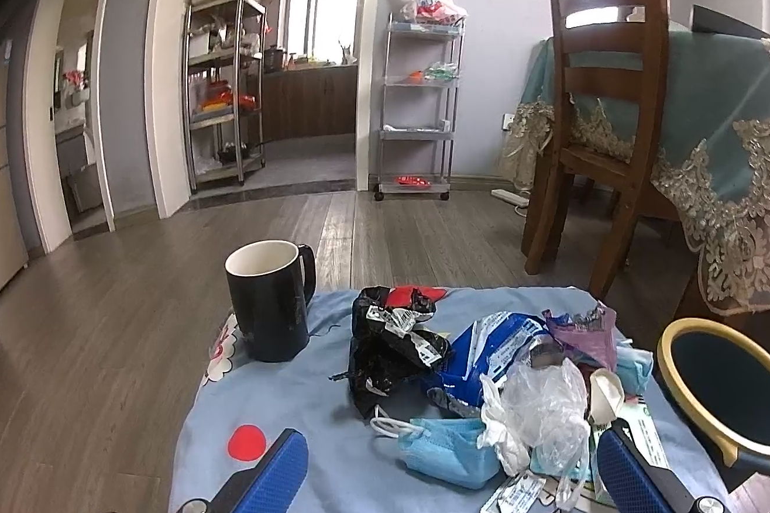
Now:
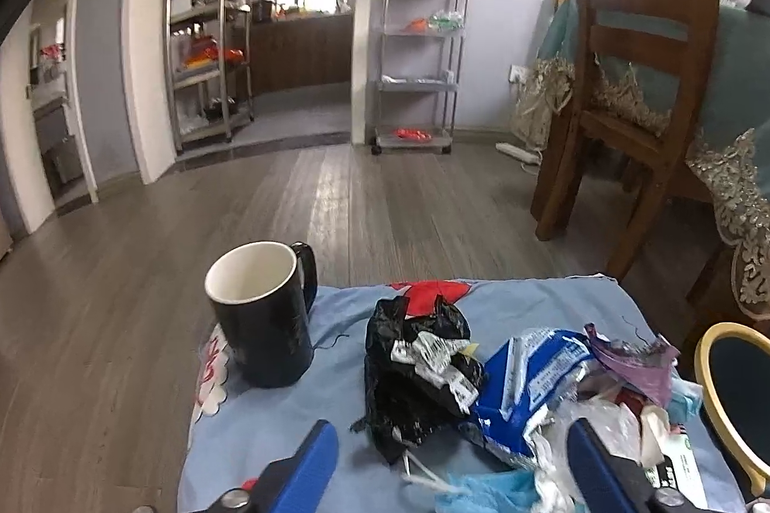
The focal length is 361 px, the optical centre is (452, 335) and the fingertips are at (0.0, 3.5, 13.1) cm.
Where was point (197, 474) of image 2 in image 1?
[197, 424]
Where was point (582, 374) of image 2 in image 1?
[535, 344]
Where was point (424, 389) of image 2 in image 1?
[392, 344]
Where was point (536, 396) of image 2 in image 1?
[496, 368]
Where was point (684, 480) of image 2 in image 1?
[643, 441]
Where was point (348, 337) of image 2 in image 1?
[339, 326]
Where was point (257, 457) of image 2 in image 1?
[252, 412]
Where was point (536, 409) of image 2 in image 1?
[497, 378]
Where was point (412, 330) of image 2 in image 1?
[389, 308]
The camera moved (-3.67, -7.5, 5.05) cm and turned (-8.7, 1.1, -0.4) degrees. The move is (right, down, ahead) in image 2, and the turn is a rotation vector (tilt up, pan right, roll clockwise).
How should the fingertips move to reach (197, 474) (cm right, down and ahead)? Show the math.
Same point in image 1: (197, 424)
Lens distortion: too large to triangulate
Depth ≈ 22.8 cm
Right of the camera ≈ -21.2 cm
Down from the camera ≈ 11.5 cm
Offset = (right, down, depth) - fingertips = (-21.2, 11.5, 22.8) - (0.0, 3.5, 13.1) = (-21.2, 8.0, 9.7) cm
Between the fingers? no
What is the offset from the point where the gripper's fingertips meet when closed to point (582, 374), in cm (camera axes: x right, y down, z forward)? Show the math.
Same point in image 1: (535, 344)
Lens distortion: small
Corrected for the turn = (535, 344) rotated by (8.7, -1.1, 0.4) degrees = (528, 290)
Parallax in y = 290 - 374 = -84 px
Pixels from centre = 290 - 335 = -45 px
Depth = (focal length · move down - pixels from centre · move ahead) / parallax = (361 · (-7.5) - (-45) · 5.05) / (-84) = (-2707.5 - (-227.25)) / (-84) = -2480.25 / (-84) = 29.5 cm
Right of the camera ≈ 11.2 cm
Down from the camera ≈ 3.3 cm
Offset = (right, down, depth) - fingertips = (11.2, 3.3, 29.5) - (0.0, 3.5, 13.1) = (11.2, -0.2, 16.4) cm
Between the fingers? no
